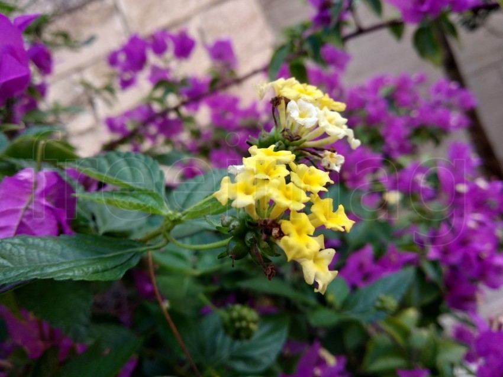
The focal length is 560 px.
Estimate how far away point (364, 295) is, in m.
0.232
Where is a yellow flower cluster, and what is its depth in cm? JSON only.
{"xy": [293, 197], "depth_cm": 11.8}
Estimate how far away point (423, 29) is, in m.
0.258
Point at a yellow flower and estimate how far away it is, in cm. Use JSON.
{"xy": [241, 190], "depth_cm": 11.7}
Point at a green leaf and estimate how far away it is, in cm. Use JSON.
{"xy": [237, 350], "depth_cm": 19.5}
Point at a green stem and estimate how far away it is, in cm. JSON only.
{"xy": [198, 246], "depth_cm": 13.1}
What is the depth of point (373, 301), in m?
0.228
